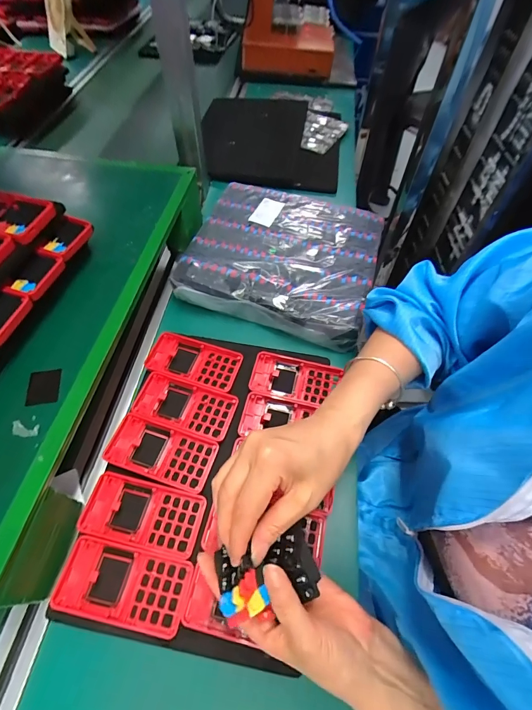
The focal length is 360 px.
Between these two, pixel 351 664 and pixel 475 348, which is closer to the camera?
pixel 351 664

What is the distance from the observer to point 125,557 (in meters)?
0.364

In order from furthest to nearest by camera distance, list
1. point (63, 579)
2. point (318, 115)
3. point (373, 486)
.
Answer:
point (318, 115) > point (373, 486) > point (63, 579)

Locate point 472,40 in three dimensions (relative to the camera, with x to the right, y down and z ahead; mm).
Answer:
(305, -464, 524)

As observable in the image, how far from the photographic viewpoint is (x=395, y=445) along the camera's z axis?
18.72 inches

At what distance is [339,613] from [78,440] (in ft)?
1.121

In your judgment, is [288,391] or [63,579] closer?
[63,579]

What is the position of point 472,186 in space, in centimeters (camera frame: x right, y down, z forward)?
(41.7, -34.0, 71.8)

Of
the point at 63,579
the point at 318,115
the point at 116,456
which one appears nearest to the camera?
the point at 63,579

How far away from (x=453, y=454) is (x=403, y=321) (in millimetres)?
141

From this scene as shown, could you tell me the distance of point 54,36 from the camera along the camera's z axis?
1212mm

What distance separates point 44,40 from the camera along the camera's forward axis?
1353mm

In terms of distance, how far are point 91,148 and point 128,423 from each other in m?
0.798

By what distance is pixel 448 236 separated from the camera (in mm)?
806

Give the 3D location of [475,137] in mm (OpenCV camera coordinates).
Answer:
(402, -416, 680)

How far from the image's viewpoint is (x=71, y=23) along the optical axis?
1.156m

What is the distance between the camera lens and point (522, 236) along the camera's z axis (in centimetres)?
34.8

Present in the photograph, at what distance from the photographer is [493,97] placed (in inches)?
24.45

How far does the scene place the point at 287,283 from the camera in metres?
0.538

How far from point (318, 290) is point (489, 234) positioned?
0.376 m

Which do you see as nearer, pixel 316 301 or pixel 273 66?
pixel 316 301

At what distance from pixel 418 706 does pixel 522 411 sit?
238mm

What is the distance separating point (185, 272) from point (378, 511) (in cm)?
42.5
